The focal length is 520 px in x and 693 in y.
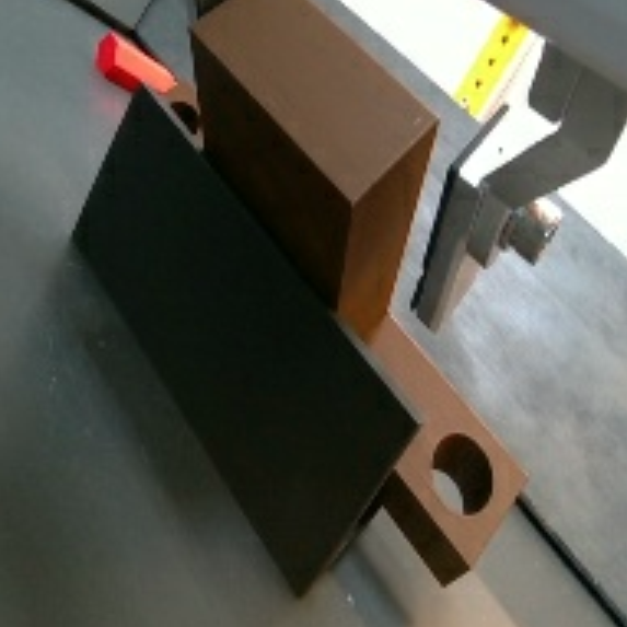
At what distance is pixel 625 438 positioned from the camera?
0.352m

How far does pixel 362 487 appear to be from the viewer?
131 mm

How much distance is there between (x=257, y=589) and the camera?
0.425 feet

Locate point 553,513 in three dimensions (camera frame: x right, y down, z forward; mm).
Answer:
(147, 92, 327)

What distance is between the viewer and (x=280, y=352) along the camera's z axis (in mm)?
141

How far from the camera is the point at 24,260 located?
0.489ft

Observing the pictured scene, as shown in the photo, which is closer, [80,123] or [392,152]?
[392,152]

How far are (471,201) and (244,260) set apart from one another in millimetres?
63

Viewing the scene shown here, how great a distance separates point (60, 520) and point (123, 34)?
1.485 feet

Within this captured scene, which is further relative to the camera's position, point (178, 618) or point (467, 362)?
point (467, 362)

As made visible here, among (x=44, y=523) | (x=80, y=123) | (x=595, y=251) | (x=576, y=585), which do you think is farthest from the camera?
(x=595, y=251)

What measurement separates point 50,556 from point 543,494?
308 mm

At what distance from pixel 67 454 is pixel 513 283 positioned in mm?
350

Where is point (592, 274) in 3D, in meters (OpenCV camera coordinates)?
(0.215, -0.023, 0.403)

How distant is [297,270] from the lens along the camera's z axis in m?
0.140

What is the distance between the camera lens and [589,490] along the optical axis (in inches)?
13.18

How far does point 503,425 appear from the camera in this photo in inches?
13.69

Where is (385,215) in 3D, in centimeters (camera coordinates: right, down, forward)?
(1.8, -1.8, 12.8)

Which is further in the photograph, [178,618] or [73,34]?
[73,34]

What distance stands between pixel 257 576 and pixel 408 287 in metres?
0.275

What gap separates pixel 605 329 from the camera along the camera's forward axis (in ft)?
1.260

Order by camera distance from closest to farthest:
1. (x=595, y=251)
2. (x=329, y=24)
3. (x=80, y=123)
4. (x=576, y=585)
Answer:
1. (x=329, y=24)
2. (x=80, y=123)
3. (x=576, y=585)
4. (x=595, y=251)

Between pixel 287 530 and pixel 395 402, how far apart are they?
40mm
